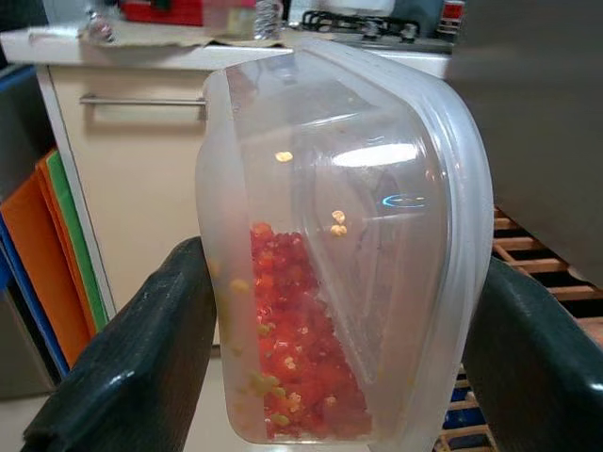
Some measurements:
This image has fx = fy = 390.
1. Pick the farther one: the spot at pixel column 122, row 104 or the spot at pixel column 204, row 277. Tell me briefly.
My answer is the spot at pixel column 122, row 104.
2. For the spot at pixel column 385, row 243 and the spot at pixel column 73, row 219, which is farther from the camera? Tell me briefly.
I think the spot at pixel column 73, row 219.
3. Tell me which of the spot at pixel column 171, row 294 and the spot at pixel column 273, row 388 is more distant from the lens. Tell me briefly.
The spot at pixel column 273, row 388 is further away.
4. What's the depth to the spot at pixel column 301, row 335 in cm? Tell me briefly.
The spot at pixel column 301, row 335 sits about 9.1 cm away.
